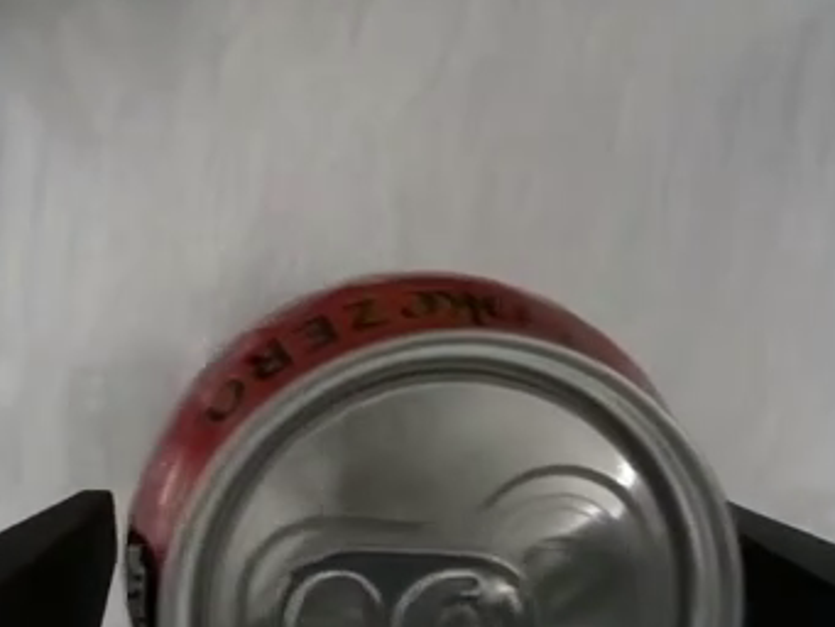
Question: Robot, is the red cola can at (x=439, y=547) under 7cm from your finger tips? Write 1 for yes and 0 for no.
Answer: 1

